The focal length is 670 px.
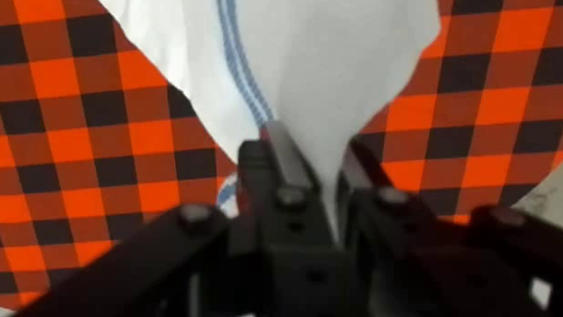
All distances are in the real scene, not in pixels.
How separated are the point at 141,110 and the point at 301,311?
21.33 inches

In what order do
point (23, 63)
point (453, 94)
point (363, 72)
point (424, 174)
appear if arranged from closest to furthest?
1. point (363, 72)
2. point (23, 63)
3. point (453, 94)
4. point (424, 174)

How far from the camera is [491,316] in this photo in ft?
0.32

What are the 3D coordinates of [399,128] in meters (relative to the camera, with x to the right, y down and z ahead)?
(0.108, -0.029, 0.653)

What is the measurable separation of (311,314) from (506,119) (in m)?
0.60

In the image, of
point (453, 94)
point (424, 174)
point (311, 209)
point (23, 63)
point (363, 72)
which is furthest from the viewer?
point (424, 174)

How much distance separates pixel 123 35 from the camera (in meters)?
0.56

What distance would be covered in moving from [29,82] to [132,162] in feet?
0.44

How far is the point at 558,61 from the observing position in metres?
0.61

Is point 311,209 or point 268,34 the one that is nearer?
point 311,209

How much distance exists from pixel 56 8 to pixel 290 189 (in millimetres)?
464

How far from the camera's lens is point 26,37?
55.4 centimetres

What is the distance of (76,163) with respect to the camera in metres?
0.66

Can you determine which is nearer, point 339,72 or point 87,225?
point 339,72

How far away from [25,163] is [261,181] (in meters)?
0.56

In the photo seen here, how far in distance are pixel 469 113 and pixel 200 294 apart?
55.8 cm

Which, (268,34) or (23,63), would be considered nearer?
(268,34)

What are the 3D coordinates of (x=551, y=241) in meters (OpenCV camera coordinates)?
(0.045, 0.014, 0.126)

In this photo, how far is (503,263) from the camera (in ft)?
0.36

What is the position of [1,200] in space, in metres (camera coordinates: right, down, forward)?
(-0.297, 0.047, 0.684)

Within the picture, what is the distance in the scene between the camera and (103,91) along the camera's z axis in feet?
1.96

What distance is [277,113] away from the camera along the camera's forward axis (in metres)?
0.19

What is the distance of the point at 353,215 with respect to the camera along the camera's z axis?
0.14 m
